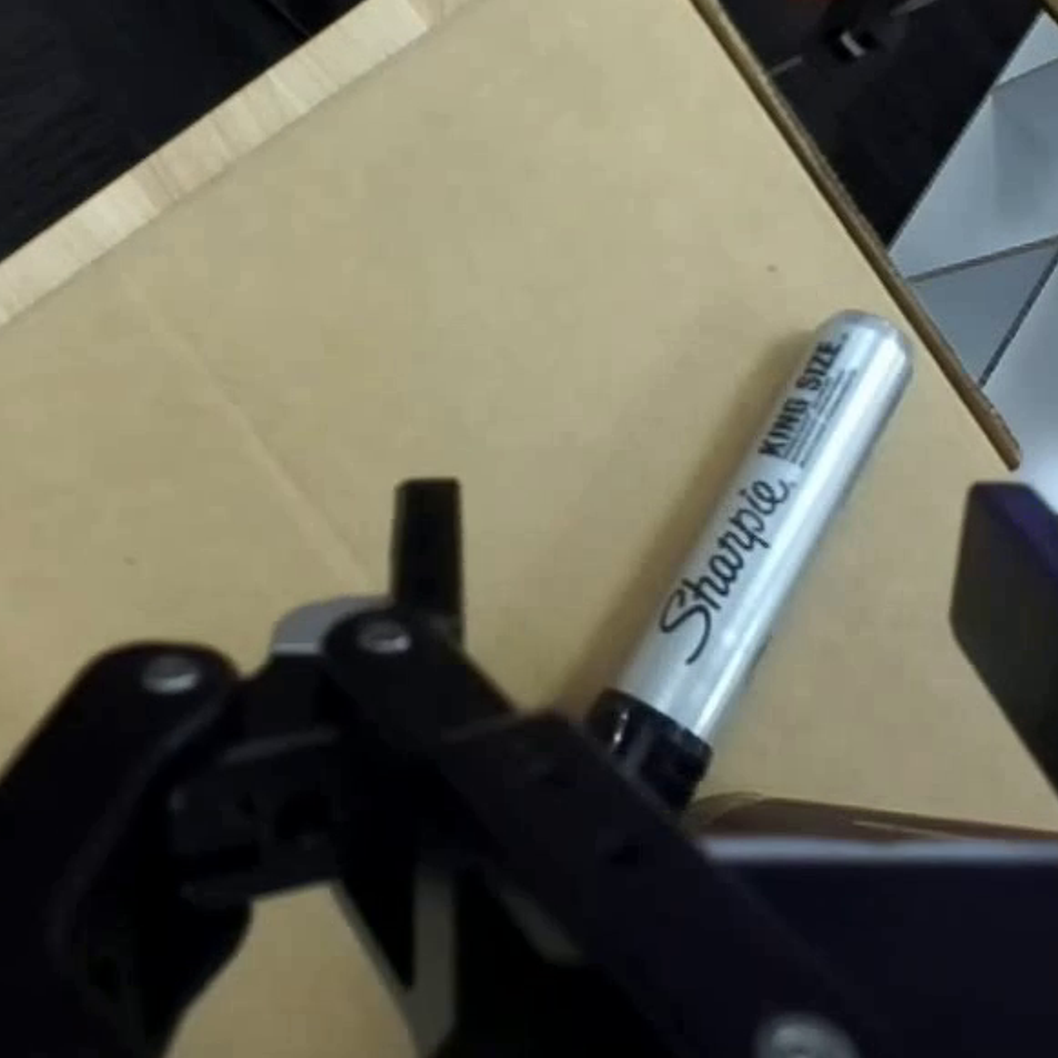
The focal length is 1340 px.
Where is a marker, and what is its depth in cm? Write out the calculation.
Location: (656, 720)
Edges: (706, 526), (798, 574)
Apparent size = √((798 - 706)² + (574 - 526)²) = 104 px
True size ≈ 1.9 cm
Depth = focal length × true size / apparent size = 1340 × 1.9 / 104 = 24.5 cm
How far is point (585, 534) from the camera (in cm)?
25.4
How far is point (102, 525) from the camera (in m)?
0.224
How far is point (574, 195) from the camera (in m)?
0.259
